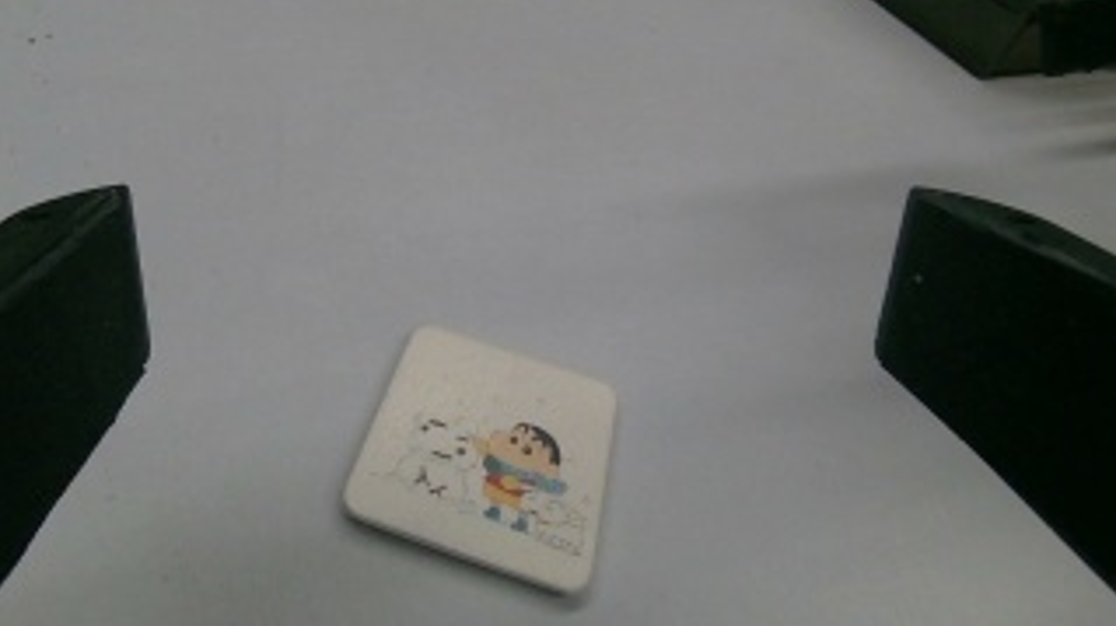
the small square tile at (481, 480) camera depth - 179mm
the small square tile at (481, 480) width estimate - 59mm
